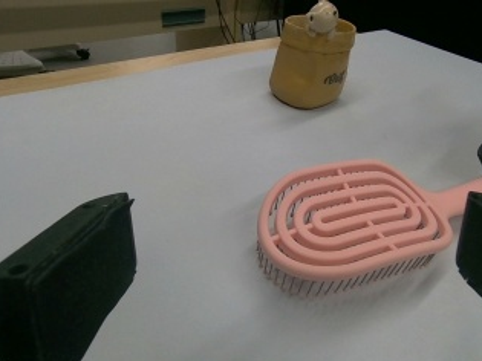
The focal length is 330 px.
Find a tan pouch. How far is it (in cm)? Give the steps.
Pixel: (311, 63)
Opposite edges: (300, 108), (319, 34)
Size in the image = sqrt((319 - 300)^2 + (108 - 34)^2) = 76 px
Real size: about 7.3 cm
Distance = focal length * real size / size in the image = 330 * 7.3 / 76 = 31.7 cm
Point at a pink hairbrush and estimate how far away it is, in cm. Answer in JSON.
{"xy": [355, 228], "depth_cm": 18.6}
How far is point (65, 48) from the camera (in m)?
1.830
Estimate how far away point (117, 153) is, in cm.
26.4
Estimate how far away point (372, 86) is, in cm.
42.4
